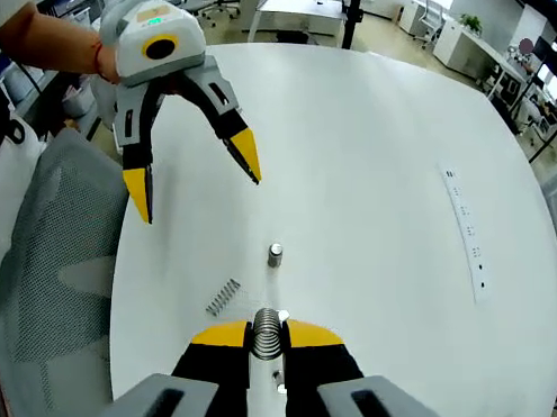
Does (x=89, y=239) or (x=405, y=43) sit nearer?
(x=89, y=239)

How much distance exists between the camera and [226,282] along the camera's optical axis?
28.1 cm

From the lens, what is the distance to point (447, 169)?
1.315 feet

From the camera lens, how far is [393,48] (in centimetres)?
239.3

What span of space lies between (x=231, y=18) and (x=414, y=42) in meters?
2.998

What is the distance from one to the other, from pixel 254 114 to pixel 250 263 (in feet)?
0.921

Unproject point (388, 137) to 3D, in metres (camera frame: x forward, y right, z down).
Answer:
(0.422, 0.220, -0.141)

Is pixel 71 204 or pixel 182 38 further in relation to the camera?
pixel 71 204

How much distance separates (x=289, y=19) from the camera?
87.84 inches

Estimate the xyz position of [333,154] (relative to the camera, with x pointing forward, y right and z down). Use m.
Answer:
(0.389, 0.094, -0.091)

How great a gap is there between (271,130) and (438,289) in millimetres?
383

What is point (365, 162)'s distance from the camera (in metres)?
0.386

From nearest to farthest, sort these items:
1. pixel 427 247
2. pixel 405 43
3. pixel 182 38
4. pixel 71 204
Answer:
1. pixel 182 38
2. pixel 71 204
3. pixel 427 247
4. pixel 405 43

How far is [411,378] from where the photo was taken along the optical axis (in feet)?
0.746

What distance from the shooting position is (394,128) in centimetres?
43.8

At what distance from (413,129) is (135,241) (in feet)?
1.875

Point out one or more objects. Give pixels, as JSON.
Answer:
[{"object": "grey mesh chair", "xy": [56, 271]}]

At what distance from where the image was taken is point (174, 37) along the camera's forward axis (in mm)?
128
